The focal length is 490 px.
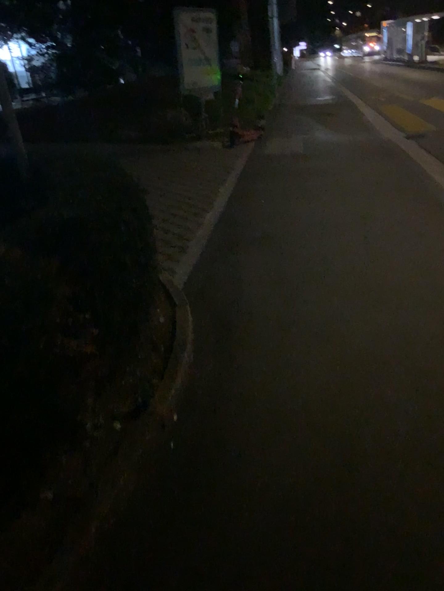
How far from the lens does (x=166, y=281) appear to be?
11.6 ft

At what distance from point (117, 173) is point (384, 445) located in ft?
6.24

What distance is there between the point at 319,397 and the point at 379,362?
1.43 ft

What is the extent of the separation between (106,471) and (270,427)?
70 cm

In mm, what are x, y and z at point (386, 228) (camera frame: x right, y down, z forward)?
(1458, -535, 4352)

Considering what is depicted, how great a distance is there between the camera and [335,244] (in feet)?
13.4

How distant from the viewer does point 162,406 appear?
215cm

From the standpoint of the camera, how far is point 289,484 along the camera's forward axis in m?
1.82

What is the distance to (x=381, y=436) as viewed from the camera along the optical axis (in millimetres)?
2012

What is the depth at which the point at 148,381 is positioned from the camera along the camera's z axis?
236 cm

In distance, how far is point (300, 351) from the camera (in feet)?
8.69

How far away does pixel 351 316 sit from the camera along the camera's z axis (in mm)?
2967

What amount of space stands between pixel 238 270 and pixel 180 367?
4.48 feet

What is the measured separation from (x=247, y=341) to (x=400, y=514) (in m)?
1.28

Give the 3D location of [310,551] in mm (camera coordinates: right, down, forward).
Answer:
(282, 834, 1564)

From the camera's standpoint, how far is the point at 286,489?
1798mm

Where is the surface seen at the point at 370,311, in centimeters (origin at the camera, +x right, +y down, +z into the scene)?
(91, 14, 300)
